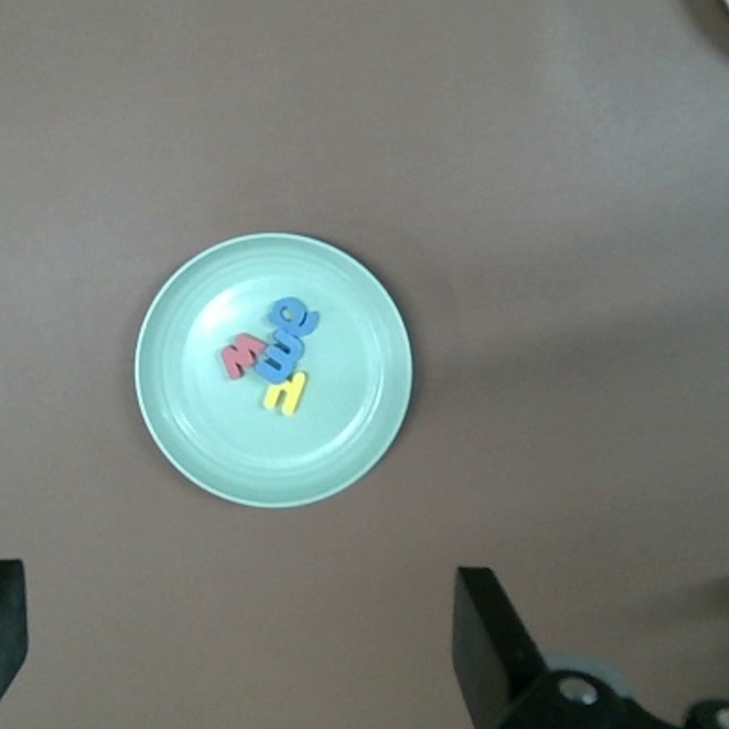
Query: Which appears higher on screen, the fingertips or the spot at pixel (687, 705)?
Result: In the picture, the fingertips appear higher than the spot at pixel (687, 705).
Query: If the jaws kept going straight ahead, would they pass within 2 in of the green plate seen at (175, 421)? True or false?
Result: False.
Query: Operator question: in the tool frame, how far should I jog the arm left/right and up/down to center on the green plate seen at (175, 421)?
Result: It's 7.4 cm to the left and 4.1 cm down in the gripper's frame.
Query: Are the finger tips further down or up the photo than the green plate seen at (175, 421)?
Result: In the photo, the finger tips appear further down.
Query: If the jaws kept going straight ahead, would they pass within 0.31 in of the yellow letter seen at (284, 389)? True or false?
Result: False.
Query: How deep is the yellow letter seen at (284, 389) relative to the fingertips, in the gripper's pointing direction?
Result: Roughly 38.0 cm ahead of the tips.
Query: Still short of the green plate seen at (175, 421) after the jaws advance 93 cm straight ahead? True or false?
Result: False.
